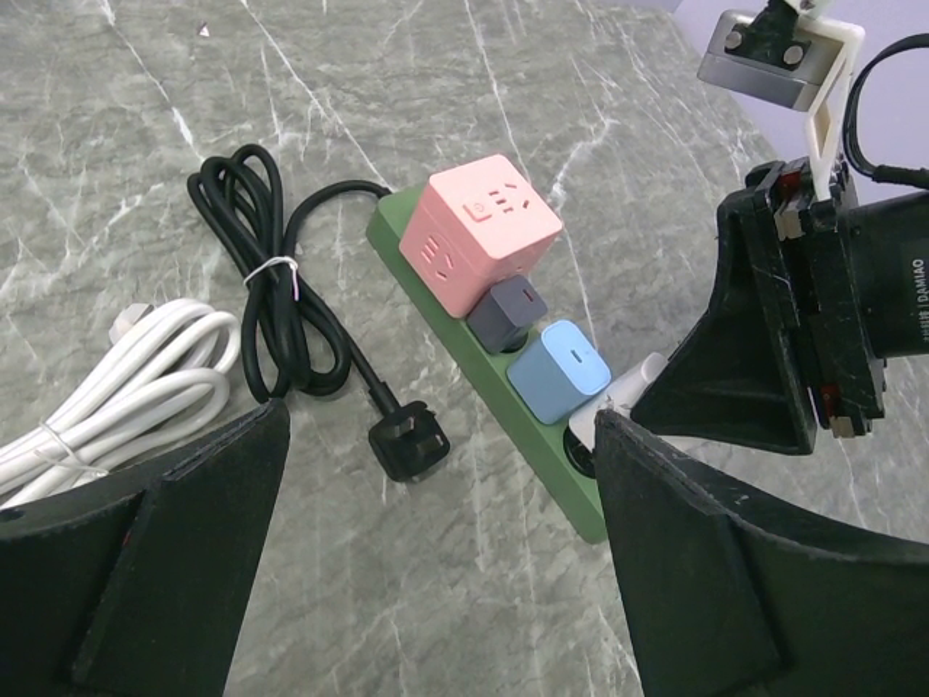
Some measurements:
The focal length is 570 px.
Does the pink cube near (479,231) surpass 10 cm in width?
No.
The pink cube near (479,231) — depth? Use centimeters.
~29.2 cm.
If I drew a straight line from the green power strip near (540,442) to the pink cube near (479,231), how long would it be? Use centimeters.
~12.4 cm.
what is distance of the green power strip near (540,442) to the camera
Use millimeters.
~326 mm.
